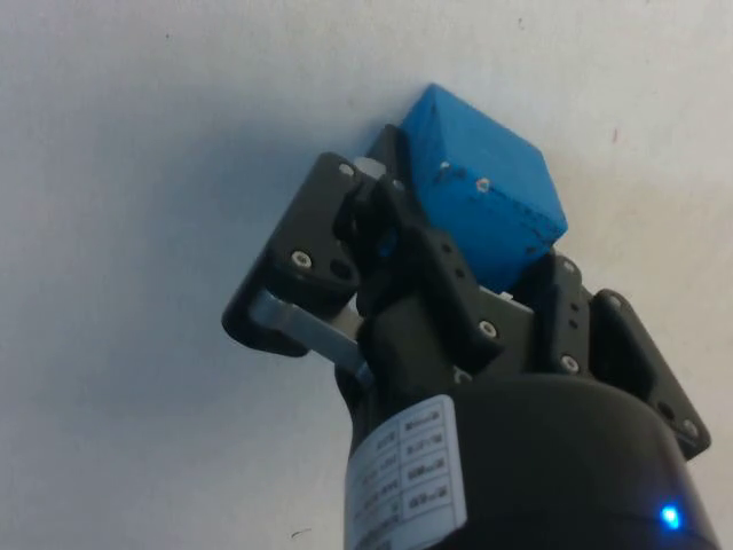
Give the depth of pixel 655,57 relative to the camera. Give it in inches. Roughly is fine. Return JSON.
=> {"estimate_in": 9}
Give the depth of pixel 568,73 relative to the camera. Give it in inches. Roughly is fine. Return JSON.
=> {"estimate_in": 9}
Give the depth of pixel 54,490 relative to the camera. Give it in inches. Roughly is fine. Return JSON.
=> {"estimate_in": 16}
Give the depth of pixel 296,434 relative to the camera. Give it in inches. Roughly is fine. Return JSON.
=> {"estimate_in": 15}
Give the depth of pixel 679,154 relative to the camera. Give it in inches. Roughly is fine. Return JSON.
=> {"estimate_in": 10}
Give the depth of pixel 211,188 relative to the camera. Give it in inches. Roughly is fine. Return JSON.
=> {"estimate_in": 11}
